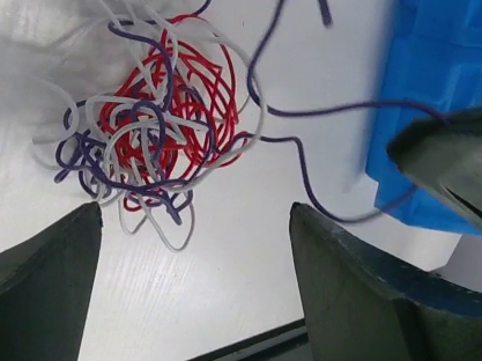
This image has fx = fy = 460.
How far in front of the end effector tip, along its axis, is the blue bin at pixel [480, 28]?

15.6 cm.

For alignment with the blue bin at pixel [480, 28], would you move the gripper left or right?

Right.

